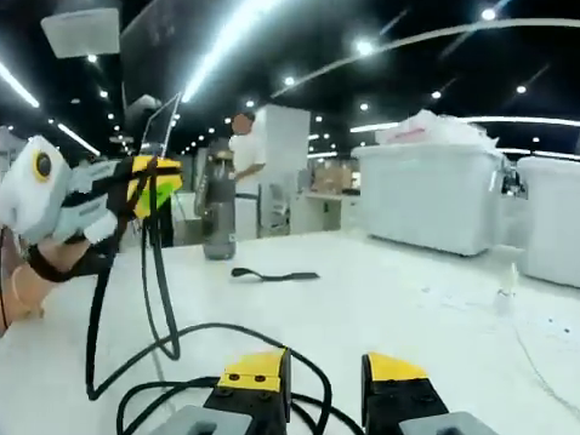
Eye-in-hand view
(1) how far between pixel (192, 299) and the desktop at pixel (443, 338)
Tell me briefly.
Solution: Just about 0.318 m.
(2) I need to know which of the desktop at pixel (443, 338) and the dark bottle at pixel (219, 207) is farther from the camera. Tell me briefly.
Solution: That's the dark bottle.
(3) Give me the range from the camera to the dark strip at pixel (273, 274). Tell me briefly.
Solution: The camera is 0.439 m from the dark strip at pixel (273, 274).
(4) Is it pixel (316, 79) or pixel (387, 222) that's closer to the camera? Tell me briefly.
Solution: Pixel (387, 222), it seems.
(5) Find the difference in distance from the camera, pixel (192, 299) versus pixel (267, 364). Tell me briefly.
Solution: Around 0.242 m deeper.
